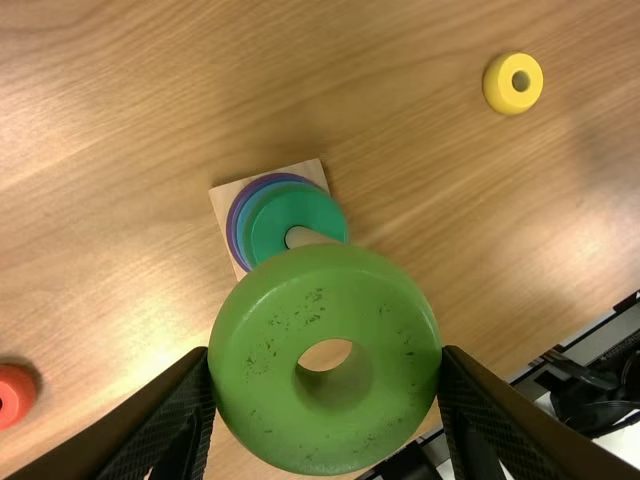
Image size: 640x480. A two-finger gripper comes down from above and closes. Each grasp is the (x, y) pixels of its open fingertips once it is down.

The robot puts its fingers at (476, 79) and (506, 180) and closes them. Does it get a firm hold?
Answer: No

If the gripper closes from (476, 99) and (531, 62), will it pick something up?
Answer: Yes

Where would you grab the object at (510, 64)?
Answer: [[494, 45], [517, 126]]

